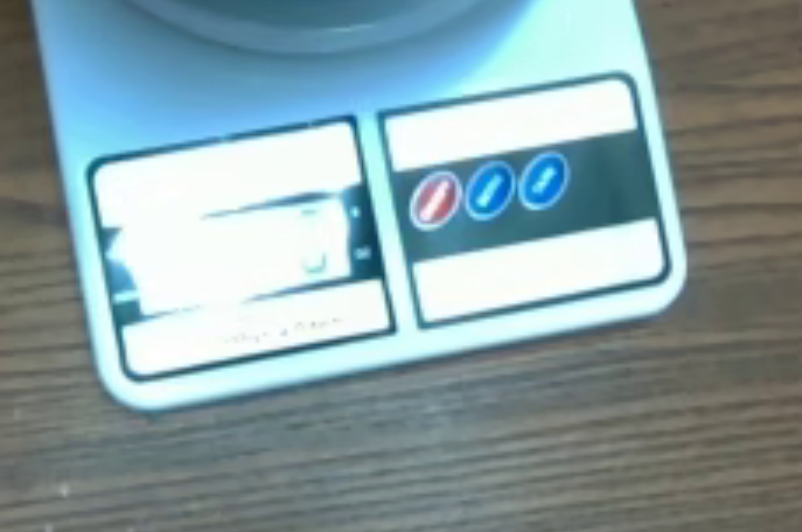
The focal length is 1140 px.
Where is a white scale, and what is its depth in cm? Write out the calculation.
Location: (369, 190)
Edges: (58, 132), (638, 32)
Size in pixels = √((638 - 58)² + (132 - 32)²) = 589 px
Physical size ≈ 15.0 cm
Depth = focal length × physical size / size in pixels = 1140 × 15.0 / 589 = 29.0 cm
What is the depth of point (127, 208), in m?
0.28
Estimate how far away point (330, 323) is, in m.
0.28
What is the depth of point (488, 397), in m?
0.30
